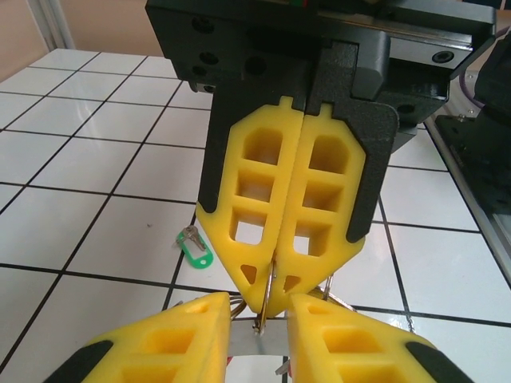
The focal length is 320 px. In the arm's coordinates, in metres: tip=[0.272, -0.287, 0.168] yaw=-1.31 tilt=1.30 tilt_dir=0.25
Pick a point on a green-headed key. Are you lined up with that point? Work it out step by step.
Green-headed key: pixel (194, 247)
Going straight down, the gripper lands at: (258, 308)
Offset right in the image ≈ -0.055 m
Offset up in the image ≈ 0.142 m
Image right, in the arm's axes = (cos(yaw), sin(yaw)) = (cos(-1.31), sin(-1.31)) = (0.258, -0.966)
Image up, in the arm's axes = (-sin(yaw), cos(yaw)) = (0.966, 0.258)
Move = offset right * image right + offset up * image up = -0.055 * (0.258, -0.966) + 0.142 * (0.966, 0.258) = (0.123, 0.090) m
Target = tip + move = (0.272, -0.287) + (0.123, 0.090) = (0.395, -0.197) m
Distance to move = sqrt(0.123^2 + 0.090^2) = 0.152 m
Lined up (within 0.02 m)? 0.152 >= 0.02, so no
